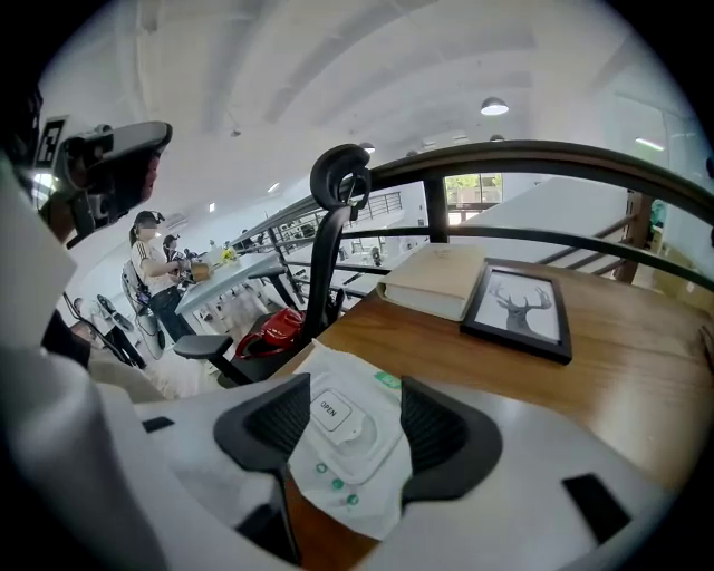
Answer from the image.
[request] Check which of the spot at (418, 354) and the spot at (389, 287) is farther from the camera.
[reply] The spot at (389, 287).
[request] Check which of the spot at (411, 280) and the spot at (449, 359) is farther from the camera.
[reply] The spot at (411, 280).
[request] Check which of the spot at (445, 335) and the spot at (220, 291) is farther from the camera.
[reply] The spot at (220, 291).
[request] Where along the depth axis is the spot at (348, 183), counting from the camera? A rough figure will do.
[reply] 50 centimeters.
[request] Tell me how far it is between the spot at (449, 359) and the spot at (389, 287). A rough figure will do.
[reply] 15 centimeters.
